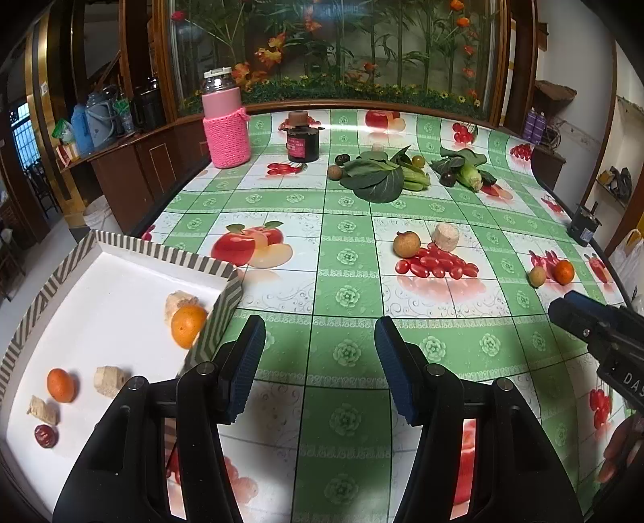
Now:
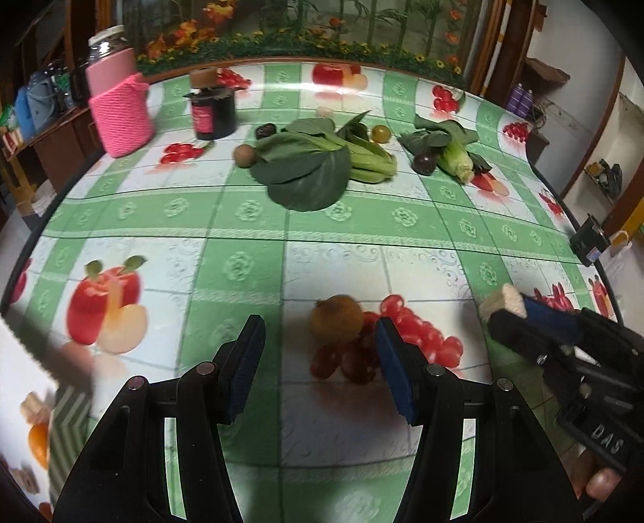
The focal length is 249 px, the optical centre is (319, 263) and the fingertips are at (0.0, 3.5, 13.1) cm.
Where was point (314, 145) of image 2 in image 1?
[379, 167]
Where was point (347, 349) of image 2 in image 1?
[413, 262]
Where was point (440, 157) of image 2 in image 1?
[458, 175]
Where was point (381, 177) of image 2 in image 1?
[421, 186]
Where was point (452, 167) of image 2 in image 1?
[466, 180]
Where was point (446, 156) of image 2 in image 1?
[462, 173]
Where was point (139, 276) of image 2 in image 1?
[280, 230]
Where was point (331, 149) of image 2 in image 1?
[390, 169]
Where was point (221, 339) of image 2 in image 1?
[343, 257]
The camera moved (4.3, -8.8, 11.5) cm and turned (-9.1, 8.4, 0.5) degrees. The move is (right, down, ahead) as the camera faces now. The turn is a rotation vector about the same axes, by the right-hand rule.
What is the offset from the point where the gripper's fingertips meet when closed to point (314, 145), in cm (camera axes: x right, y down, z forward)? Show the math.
Same point in image 1: (379, 167)
Lens distortion: too large to triangulate
Depth by eye ~ 20.1 cm
Right of the camera ~ -0.4 cm
Down from the camera ~ -10.3 cm
From the fingertips = (right, down, depth) - fingertips = (-0.4, -10.3, 20.1) - (0.0, 3.5, 13.1) = (-0.4, -13.8, 7.0) cm
Between the fingers? no
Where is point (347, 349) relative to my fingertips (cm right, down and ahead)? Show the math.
Same point in image 1: (413, 262)
Lens distortion: small
Corrected for the turn = (413, 262) rotated by (9.1, -8.4, -0.5) degrees = (374, 222)
Shift in y = 222 - 349 = -127 px
Pixels from centre = 222 - 263 = -41 px
Depth = (focal length * move down - pixels from centre * move ahead) / shift = (249 * (-8.8) - (-41) * 11.5) / (-127) = (-2191.2 - (-471.5)) / (-127) = -1719.7 / (-127) = 13.5 cm
Right of the camera ~ 1.6 cm
Down from the camera ~ 4.9 cm
From the fingertips = (right, down, depth) - fingertips = (1.6, 4.9, 13.5) - (0.0, 3.5, 13.1) = (1.6, 1.4, 0.4) cm
Between the fingers? maybe
